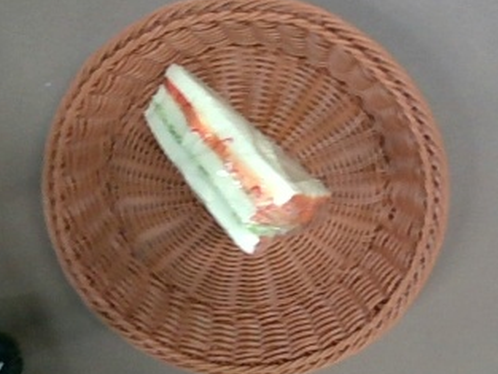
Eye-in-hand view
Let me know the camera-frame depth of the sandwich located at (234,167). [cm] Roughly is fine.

38 cm.

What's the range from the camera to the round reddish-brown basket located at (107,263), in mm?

484 mm.

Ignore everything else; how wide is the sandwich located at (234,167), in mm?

57 mm.

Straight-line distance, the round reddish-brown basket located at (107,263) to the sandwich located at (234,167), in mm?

165 mm.

